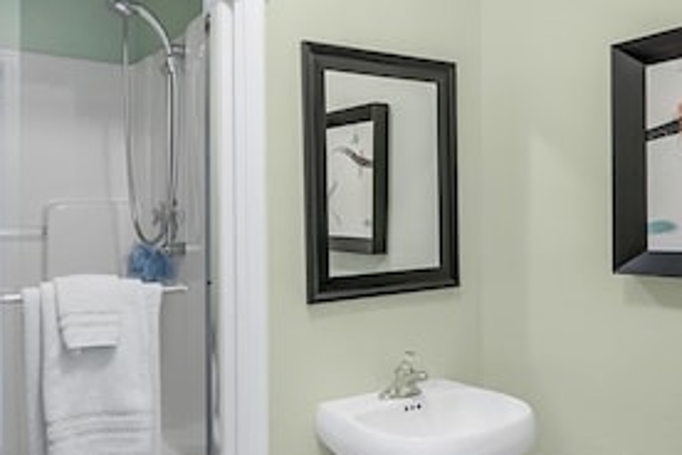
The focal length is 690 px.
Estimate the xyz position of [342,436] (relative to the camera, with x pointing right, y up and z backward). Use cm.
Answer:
(0, -55, -181)

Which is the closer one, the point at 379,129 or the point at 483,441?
the point at 483,441

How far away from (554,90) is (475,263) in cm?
60

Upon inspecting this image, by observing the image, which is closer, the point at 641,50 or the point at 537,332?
the point at 641,50

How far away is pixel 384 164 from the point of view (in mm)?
2064

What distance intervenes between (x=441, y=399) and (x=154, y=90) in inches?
46.6

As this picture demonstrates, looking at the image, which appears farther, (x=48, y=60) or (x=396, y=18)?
(x=396, y=18)

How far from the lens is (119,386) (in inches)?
66.8

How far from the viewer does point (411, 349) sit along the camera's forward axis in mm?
2117

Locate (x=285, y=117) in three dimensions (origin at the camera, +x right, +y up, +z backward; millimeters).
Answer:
(-152, 300, -1877)

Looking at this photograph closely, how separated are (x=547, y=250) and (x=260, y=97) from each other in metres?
0.96

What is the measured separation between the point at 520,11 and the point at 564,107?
0.36 m

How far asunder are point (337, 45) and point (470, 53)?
21.2 inches

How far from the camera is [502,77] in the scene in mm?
2215

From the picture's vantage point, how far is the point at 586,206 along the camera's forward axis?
1966mm

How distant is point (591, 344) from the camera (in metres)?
1.97

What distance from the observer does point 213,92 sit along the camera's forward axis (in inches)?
71.4

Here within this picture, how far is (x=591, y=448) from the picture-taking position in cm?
197

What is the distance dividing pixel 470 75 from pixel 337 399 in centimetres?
112

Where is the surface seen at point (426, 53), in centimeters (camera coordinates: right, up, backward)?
(26, 54, -215)

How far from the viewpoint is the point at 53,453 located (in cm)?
162
